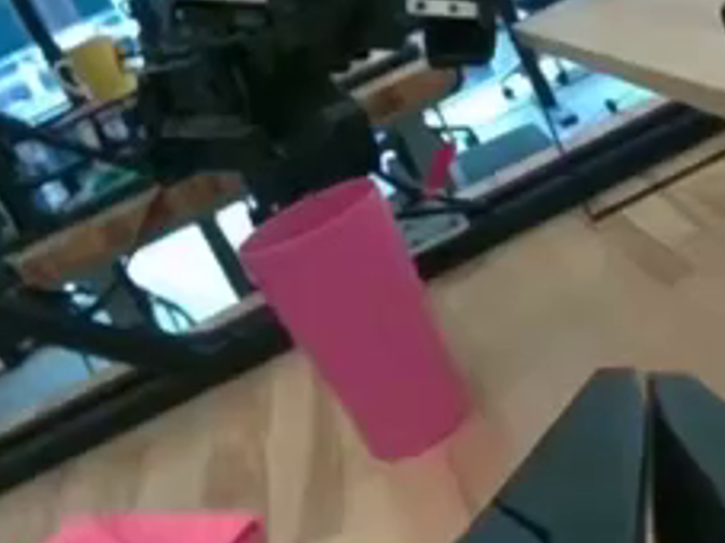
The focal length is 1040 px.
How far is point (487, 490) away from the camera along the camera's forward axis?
0.479 m

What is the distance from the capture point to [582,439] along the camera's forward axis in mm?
86

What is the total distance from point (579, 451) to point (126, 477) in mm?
658

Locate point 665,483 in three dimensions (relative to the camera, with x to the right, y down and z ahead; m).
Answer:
(0.027, 0.019, 0.089)

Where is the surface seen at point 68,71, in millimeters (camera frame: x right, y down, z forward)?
(-560, -394, 2172)

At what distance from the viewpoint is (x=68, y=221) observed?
1.898m

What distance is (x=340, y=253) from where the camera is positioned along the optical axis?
50.4 cm

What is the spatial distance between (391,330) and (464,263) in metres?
0.258

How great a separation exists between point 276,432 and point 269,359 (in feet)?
0.434

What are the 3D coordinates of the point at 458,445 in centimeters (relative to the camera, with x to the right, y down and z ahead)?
(5.0, 8.8, 53.0)

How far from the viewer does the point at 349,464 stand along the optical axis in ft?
1.872

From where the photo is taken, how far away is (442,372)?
0.541m

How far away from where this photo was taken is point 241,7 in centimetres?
59.1

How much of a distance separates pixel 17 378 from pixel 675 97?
2.228 ft

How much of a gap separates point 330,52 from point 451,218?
0.804 feet

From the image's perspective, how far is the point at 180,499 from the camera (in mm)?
636

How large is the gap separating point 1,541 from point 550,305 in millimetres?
376

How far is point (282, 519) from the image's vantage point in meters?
0.552
